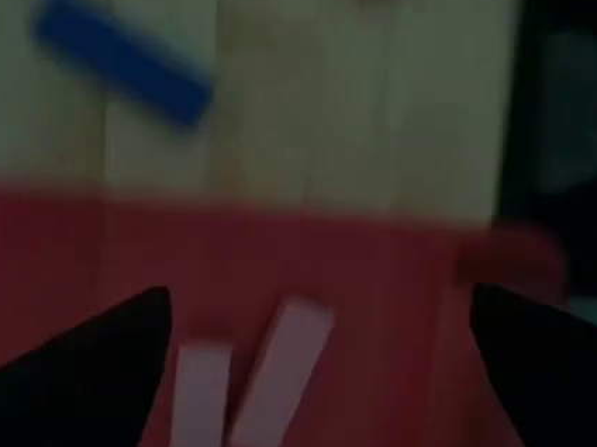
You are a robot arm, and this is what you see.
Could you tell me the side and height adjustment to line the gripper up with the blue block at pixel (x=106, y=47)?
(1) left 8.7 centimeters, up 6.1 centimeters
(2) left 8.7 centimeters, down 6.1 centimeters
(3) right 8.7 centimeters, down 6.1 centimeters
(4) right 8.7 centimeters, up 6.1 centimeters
(1) left 8.7 centimeters, up 6.1 centimeters

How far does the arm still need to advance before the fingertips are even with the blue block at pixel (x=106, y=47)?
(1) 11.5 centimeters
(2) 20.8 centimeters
(1) 11.5 centimeters

